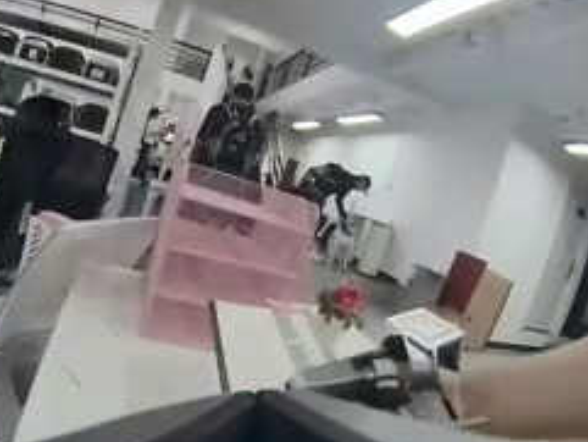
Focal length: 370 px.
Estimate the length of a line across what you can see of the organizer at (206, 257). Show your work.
Actual size ≈ 28.2 cm
Opposite edges: (154, 245), (310, 284)
Size in the image = √((310 − 154)² + (284 − 245)²) = 161 px
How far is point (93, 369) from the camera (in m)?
0.441
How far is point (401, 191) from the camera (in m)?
4.903
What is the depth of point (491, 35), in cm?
241.9
